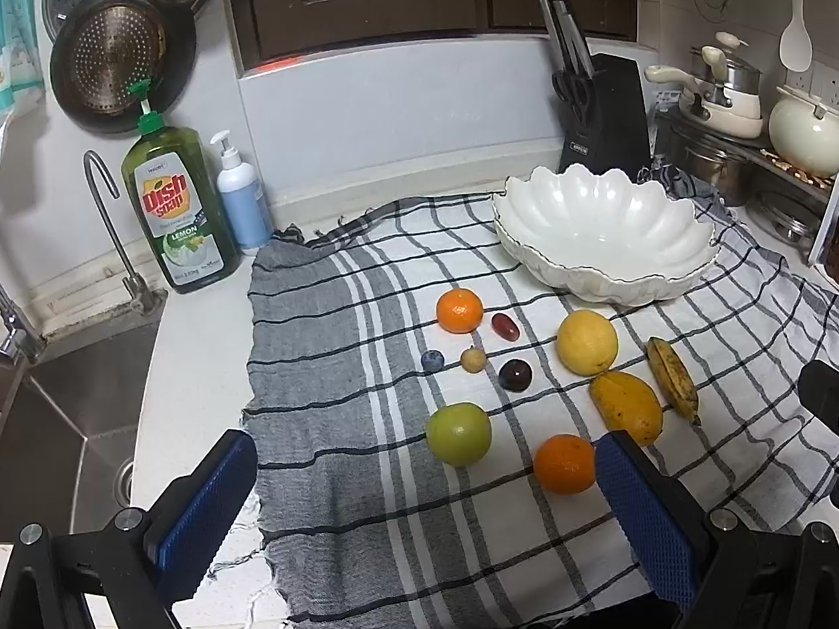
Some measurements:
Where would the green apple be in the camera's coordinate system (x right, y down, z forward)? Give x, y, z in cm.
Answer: [2.3, 8.0, 28.0]
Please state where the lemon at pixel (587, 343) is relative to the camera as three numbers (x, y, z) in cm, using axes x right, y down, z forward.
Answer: [13.7, 2.3, 32.8]
